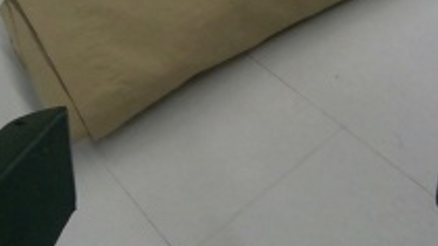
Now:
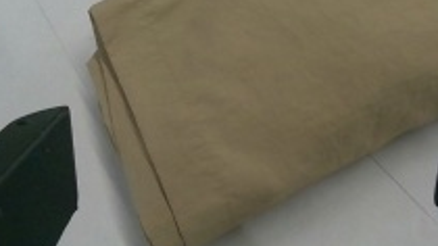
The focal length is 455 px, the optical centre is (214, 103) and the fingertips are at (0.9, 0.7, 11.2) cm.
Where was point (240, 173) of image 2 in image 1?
[128, 63]
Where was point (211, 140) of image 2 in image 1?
[102, 41]
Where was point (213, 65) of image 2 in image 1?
out of view
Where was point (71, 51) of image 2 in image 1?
out of view
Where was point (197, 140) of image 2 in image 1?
[90, 43]
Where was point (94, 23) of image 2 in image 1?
out of view
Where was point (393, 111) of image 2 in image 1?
[255, 6]
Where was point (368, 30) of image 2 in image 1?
out of view
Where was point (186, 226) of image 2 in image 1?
[86, 112]
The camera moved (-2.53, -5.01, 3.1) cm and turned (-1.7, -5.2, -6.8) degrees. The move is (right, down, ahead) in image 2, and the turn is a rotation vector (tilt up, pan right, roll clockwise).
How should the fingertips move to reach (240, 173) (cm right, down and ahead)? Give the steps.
Match in image 1: (128, 63)
Lens distortion: small
With the camera's turn undone = (128, 63) rotated by (1.7, 5.2, 6.8) degrees = (176, 43)
Parallax in y = 43 - 173 = -130 px
Pixels from centre = 43 - 103 = -60 px
Depth = (focal length × move down - pixels from centre × move ahead) / parallax = (455 × (-5.01) - (-60) × 3.1) / (-130) = (-2279.55 - (-186)) / (-130) = -2093.55 / (-130) = 16.1 cm
Right of the camera = (x - centre x) × depth / focal length = (240 - 214) × 16.1 / 455 = 0.9 cm
Down from the camera = (y - centre y) × depth / focal length = (173 - 103) × 16.1 / 455 = 2.5 cm
From the fingertips = (right, down, depth) - fingertips = (0.9, 2.5, 16.1) - (0.9, 0.7, 11.2) = (0.0, 1.8, 4.9) cm
Is that point where the fingertips would close? no
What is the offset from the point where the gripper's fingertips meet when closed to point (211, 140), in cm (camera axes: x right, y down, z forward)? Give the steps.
Match in image 1: (102, 41)
Lens distortion: small
With the camera's turn undone = (102, 41) rotated by (1.7, 5.2, 6.8) degrees = (153, 18)
Parallax in y = 18 - 140 = -122 px
Pixels from centre = 18 - 103 = -85 px
Depth = (focal length × move down - pixels from centre × move ahead) / parallax = (455 × (-5.01) - (-85) × 3.1) / (-122) = (-2279.55 - (-263.5)) / (-122) = -2016.05 / (-122) = 16.5 cm
Right of the camera = (x - centre x) × depth / focal length = (211 - 214) × 16.5 / 455 = -0.1 cm
Down from the camera = (y - centre y) × depth / focal length = (140 - 103) × 16.5 / 455 = 1.3 cm
From the fingertips = (right, down, depth) - fingertips = (-0.1, 1.3, 16.5) - (0.9, 0.7, 11.2) = (-1.0, 0.6, 5.3) cm
Is that point where the fingertips would close? no
